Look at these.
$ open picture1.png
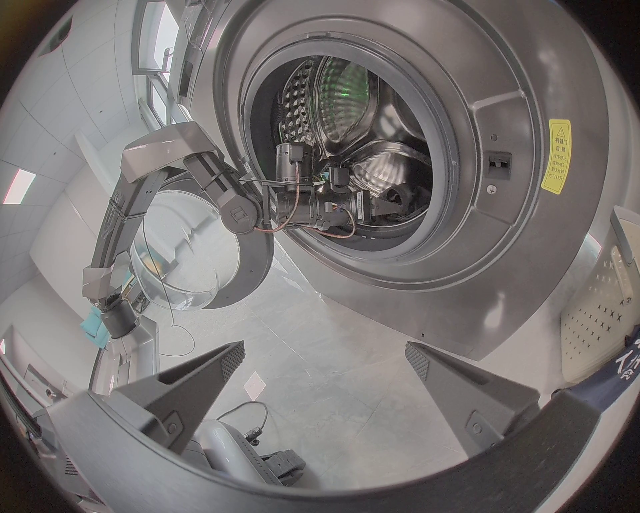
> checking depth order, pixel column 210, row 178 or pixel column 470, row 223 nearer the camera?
It's pixel column 470, row 223.
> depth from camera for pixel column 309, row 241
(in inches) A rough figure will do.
Roughly 16 in from the viewpoint.
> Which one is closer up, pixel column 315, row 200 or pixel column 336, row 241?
It's pixel column 315, row 200.
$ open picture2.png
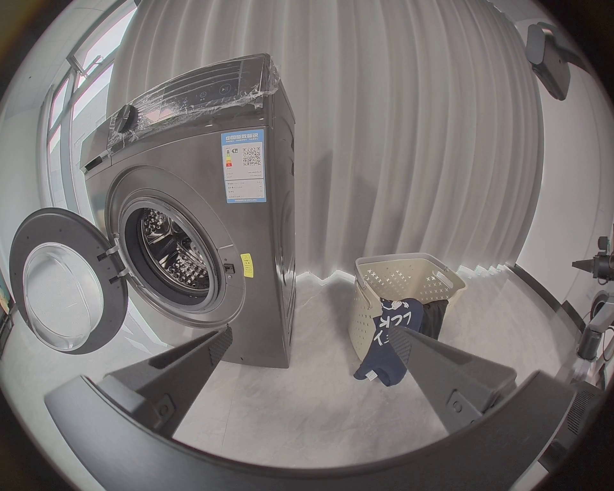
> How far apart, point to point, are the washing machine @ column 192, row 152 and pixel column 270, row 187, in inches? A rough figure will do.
They're about 6 in apart.
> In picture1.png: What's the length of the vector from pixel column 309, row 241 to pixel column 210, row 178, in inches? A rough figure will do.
10 in or so.
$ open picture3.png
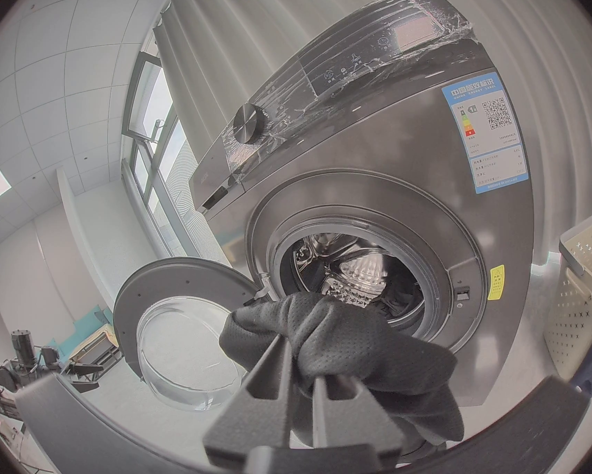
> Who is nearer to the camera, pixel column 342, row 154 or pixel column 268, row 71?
Pretty sure it's pixel column 342, row 154.
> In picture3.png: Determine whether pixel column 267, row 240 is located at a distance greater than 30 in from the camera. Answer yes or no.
No
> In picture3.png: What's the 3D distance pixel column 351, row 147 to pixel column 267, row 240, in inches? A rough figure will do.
Roughly 9 in in a straight line.
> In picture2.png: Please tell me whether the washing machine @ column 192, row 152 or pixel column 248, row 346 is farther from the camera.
Pixel column 248, row 346.
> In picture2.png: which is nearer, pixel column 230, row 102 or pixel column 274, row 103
Going with pixel column 230, row 102.
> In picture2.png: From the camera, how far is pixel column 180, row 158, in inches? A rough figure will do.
Roughly 9 in.
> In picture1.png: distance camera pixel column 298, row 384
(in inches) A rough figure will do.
Depth: 18 in.
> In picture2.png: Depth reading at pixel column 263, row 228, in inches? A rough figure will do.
11 in or so.
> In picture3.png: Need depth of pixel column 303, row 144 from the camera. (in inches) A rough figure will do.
Close to 8 in.
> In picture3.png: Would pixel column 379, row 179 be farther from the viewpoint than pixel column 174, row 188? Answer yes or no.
No
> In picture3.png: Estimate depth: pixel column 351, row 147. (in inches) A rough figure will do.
Its depth is about 7 in.
